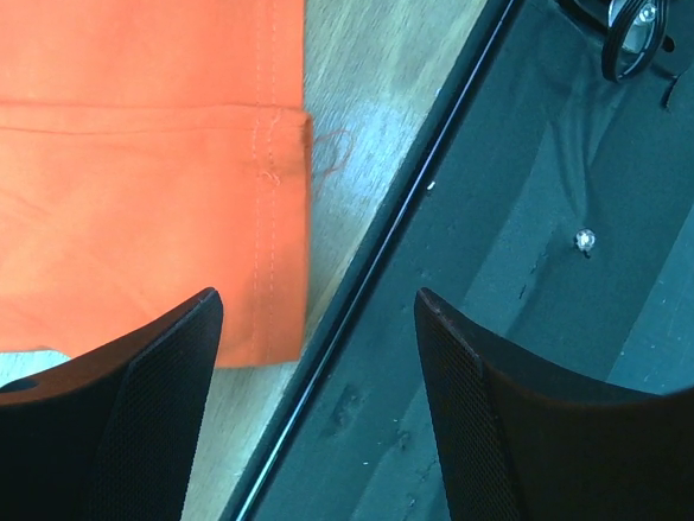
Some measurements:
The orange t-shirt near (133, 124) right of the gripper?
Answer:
No.
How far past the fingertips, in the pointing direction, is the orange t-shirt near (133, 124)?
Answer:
0.061 m.
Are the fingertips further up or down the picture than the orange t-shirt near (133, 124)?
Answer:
Down.
